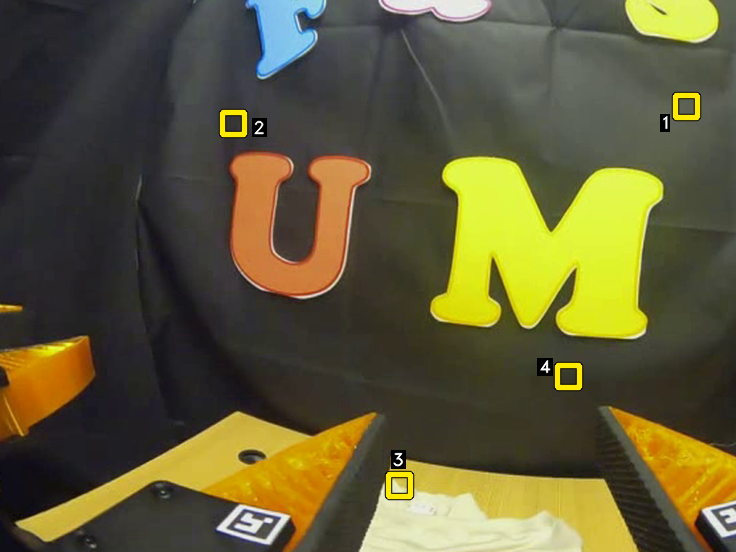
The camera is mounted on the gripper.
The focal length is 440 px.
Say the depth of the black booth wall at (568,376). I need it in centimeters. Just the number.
63.4

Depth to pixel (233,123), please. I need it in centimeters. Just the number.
81.2

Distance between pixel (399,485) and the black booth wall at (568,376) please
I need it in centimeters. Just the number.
37.7

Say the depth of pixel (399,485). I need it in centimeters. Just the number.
68.2

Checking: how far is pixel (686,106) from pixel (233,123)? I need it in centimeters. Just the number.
87.1

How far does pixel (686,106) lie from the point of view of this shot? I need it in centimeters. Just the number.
48.5

